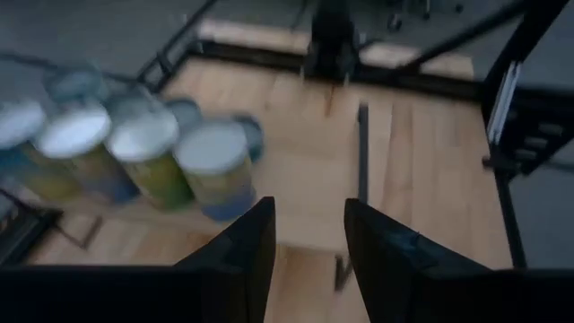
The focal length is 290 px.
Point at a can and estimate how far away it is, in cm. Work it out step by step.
Location: (212, 153)
Edge pixels: (190, 185), (248, 155)
Apparent size = √((248 − 190)² + (185 − 155)²) = 65 px
Physical size ≈ 6.0 cm
Depth = focal length × physical size ÷ apparent size = 290 × 6.0 ÷ 65 = 26.8 cm
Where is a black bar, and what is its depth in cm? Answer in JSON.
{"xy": [469, 34], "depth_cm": 55.5}
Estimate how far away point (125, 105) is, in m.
0.340
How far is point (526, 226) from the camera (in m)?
1.398
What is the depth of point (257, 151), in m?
0.364
